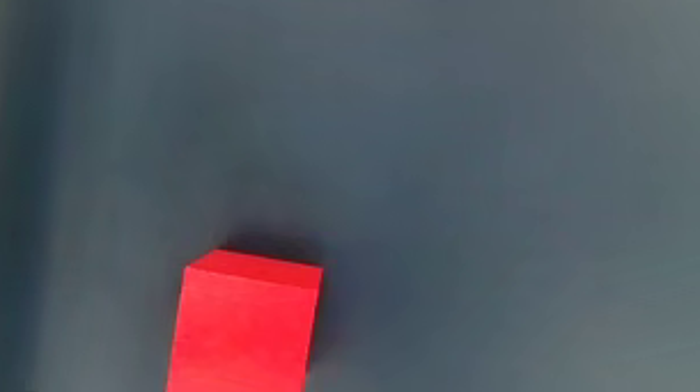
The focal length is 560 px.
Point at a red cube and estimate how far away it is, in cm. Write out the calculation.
Pixel: (244, 335)
Edge pixels: (176, 322), (310, 345)
Apparent size = sqrt((310 - 176)^2 + (345 - 322)^2) = 136 px
Real size ≈ 3.5 cm
Distance = focal length * real size / apparent size = 560 * 3.5 / 136 = 14.4 cm
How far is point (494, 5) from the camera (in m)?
0.171
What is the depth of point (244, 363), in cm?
14.5
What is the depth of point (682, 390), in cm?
18.0
